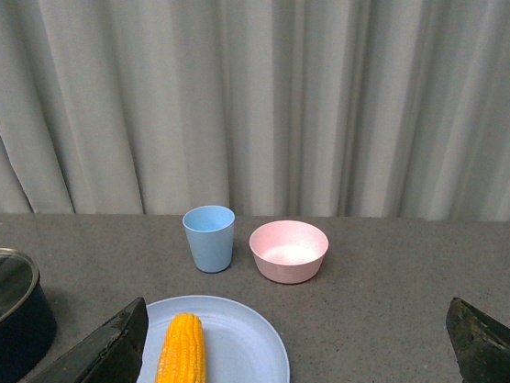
The photo places the corn located at [177, 377] at a depth of 34.6 cm.
You point straight at the corn located at [177, 377] after moving 8.7 cm left and 23.0 cm down.
